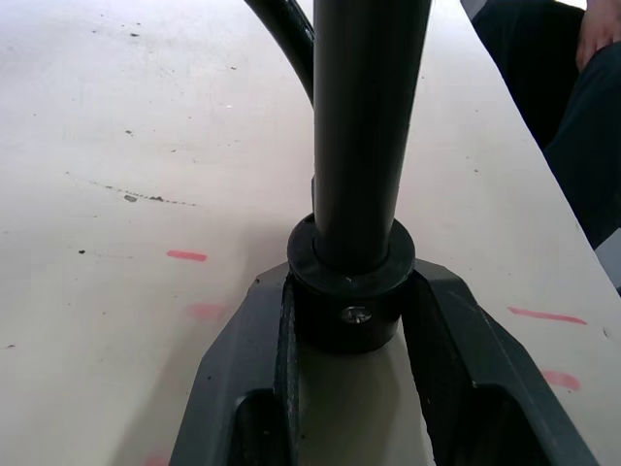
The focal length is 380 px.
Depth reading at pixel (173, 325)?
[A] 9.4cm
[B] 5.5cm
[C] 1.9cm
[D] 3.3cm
[A] 9.4cm
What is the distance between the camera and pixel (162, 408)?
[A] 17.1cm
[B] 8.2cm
[B] 8.2cm
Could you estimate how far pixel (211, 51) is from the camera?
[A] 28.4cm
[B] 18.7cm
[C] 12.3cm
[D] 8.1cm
[B] 18.7cm
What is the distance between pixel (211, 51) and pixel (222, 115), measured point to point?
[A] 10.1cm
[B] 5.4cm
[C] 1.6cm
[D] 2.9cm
[B] 5.4cm
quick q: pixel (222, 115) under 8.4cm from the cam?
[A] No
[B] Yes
[A] No
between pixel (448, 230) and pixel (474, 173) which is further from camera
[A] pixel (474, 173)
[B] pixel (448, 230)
[A] pixel (474, 173)
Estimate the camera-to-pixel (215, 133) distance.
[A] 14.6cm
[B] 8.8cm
[A] 14.6cm
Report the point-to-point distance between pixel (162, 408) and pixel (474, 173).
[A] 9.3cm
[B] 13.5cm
[B] 13.5cm
